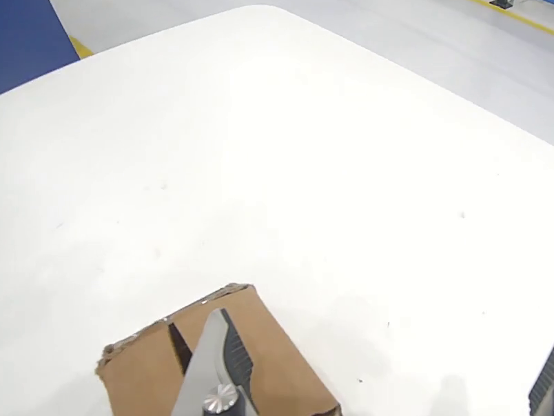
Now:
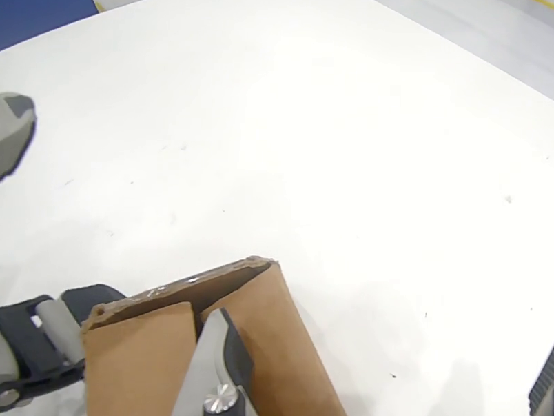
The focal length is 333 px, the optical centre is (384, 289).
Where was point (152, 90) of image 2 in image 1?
[132, 134]
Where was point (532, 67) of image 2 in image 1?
[501, 78]
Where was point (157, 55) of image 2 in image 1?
[135, 99]
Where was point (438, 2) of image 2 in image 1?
[407, 20]
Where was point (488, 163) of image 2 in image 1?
[443, 183]
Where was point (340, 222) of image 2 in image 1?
[308, 246]
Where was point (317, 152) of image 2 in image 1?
[287, 182]
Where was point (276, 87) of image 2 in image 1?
[247, 124]
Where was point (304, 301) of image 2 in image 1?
[278, 320]
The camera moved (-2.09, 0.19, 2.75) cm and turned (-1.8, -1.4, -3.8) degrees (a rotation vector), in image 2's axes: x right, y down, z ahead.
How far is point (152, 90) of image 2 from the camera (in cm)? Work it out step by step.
Match in image 1: (132, 134)
Lens distortion: too large to triangulate
Depth ≈ 30.4 cm
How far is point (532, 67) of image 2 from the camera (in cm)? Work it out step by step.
Match in image 1: (501, 78)
Lens distortion: small
With the camera's turn undone = (501, 78) rotated by (1.8, 1.4, 3.8) degrees = (527, 70)
Parallax in x = 527 - 532 = -5 px, too small to triangulate
Depth ≈ 186.6 cm
